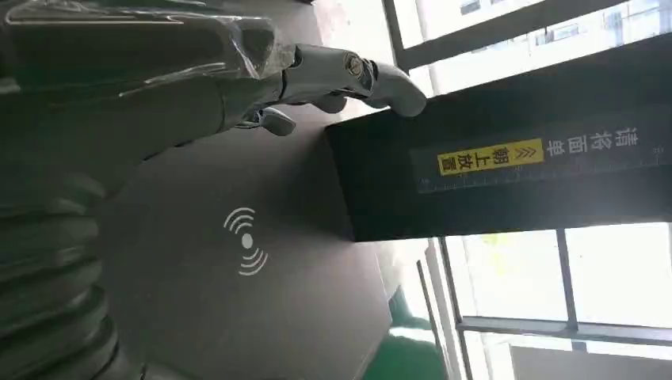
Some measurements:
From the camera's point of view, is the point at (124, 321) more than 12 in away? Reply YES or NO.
NO
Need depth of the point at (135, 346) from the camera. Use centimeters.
17.3 cm
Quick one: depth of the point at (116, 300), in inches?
6.6 in
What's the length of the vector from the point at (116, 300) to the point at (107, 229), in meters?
0.035 m
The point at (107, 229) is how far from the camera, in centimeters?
16.7 cm
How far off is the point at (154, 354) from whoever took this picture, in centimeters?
18.2 cm
